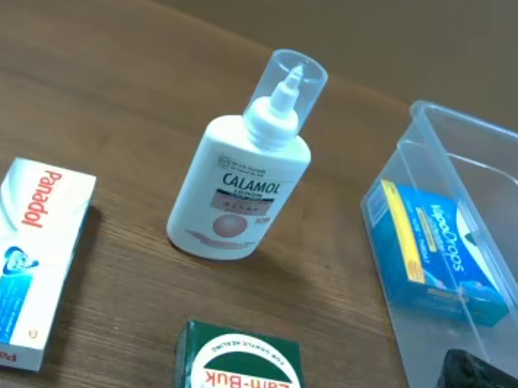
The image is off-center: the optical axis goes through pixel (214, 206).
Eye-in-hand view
Please provide the camera-relative position of the small white bottle as an (x, y, z) triple in m, using the convention x right, y down, z forward.
0.021, -0.025, 0.251
